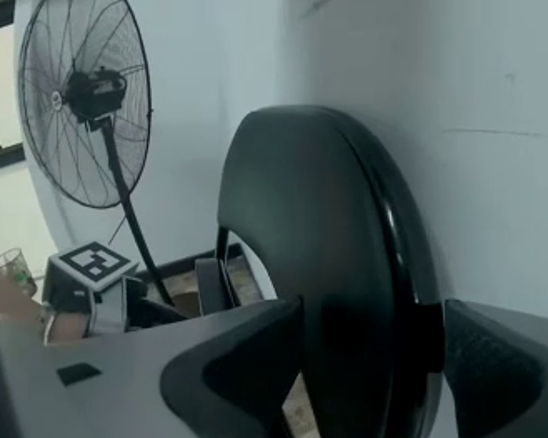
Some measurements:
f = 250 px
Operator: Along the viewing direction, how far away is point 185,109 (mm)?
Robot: Looks like 1274 millimetres.
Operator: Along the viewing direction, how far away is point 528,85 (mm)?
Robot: Looks like 43 millimetres.
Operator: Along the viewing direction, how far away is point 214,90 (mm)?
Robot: Looks like 1261 millimetres.
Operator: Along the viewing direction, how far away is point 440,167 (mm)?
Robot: Looks like 88 millimetres.
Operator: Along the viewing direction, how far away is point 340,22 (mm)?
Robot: Looks like 130 millimetres.
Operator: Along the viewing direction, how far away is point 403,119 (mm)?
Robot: Looks like 101 millimetres.
